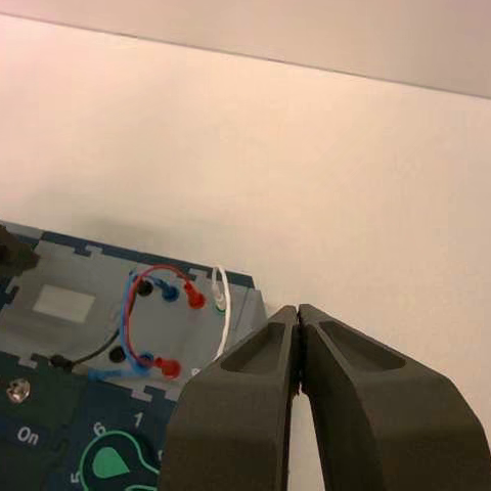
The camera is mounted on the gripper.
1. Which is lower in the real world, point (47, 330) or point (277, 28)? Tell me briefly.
It's point (277, 28).
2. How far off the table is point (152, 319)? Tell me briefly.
Its height is 8.7 cm.
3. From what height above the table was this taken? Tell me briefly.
The camera is at 41.7 cm.
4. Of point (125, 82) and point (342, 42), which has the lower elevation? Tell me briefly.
Point (125, 82) is lower.
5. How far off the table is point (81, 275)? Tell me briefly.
It's 8.7 cm up.
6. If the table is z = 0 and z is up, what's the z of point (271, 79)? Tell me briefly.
Its height is 0.0 cm.
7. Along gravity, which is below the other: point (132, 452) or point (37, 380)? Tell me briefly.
Point (37, 380) is lower.
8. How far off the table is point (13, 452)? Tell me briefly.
Its height is 8.7 cm.
